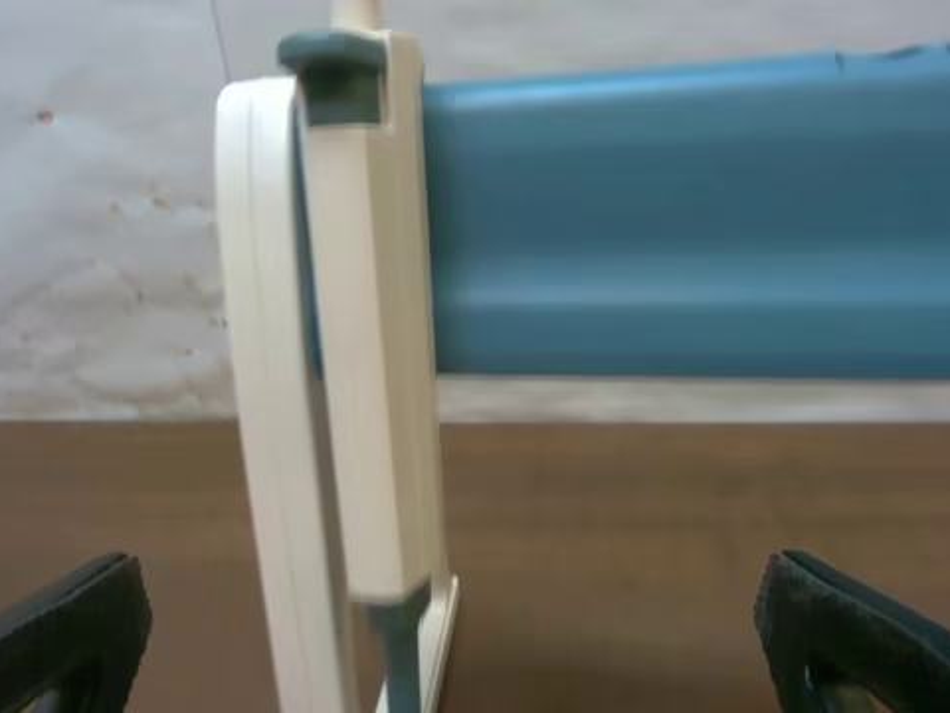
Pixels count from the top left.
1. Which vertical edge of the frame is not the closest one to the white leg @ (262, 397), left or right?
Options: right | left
right
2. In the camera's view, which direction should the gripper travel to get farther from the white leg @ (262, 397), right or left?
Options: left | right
right
